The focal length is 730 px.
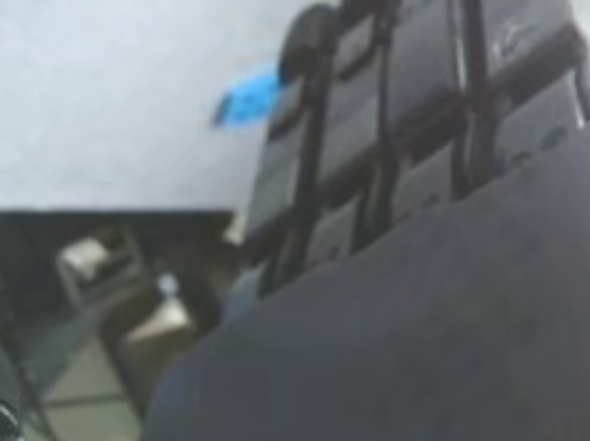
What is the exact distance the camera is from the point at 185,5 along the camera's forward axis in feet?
1.112

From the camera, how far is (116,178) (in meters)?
0.463

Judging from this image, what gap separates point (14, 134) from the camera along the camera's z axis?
0.359 metres

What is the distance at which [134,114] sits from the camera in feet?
1.319
